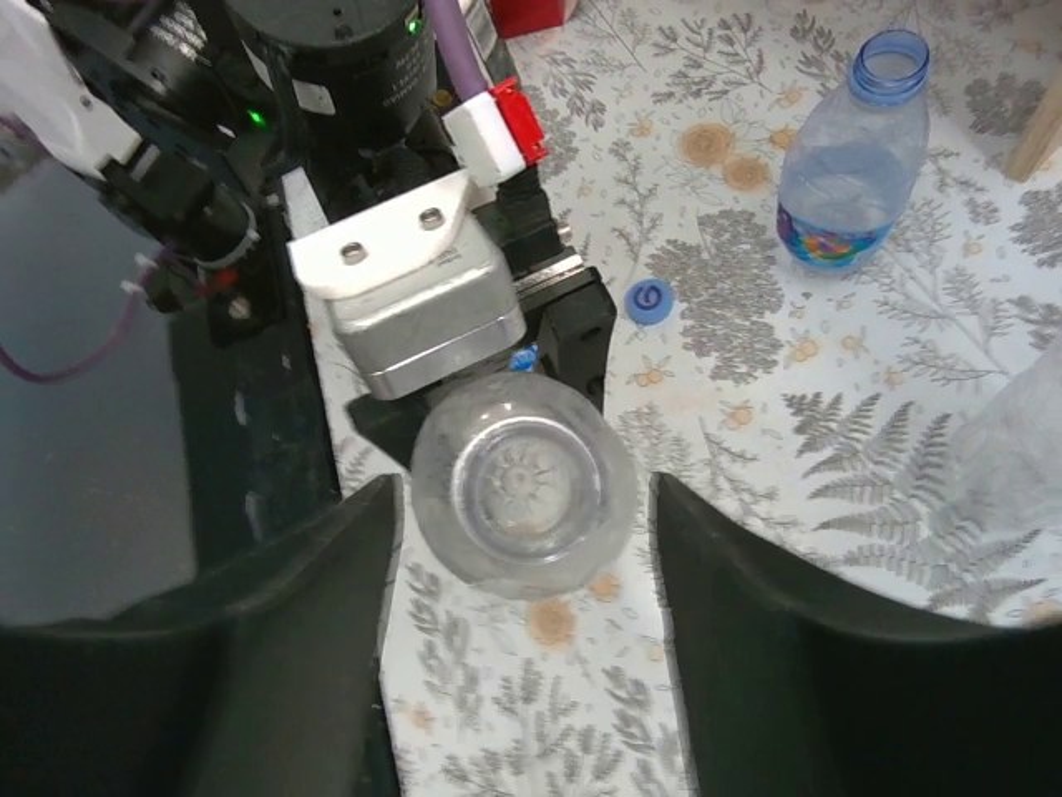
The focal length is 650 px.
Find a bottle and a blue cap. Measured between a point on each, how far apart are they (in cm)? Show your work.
Bottle: pixel (857, 153), depth: about 31.1 cm
Blue cap: pixel (651, 298), depth: about 43.6 cm
Gap in the image plane: about 9.1 cm
Depth gap = 43.6 - 31.1 = 12.5 cm
Straight-line distance = sqrt(gap in the image plane^2 + depth gap^2) = sqrt(9.1^2 + 12.5^2) = 15.5 cm
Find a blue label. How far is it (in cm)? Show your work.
Pixel: (820, 248)
Edge pixels: (779, 233), (875, 249)
Size in pixels = sqrt((875 - 779)^2 + (249 - 233)^2) = 97 px
Actual size: about 5.5 cm
Distance from the camera = focal length * actual size / size in pixels = 650 * 5.5 / 97 = 36.9 cm
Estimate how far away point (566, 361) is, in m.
0.215
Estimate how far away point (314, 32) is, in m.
0.164
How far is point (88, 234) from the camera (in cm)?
64.5
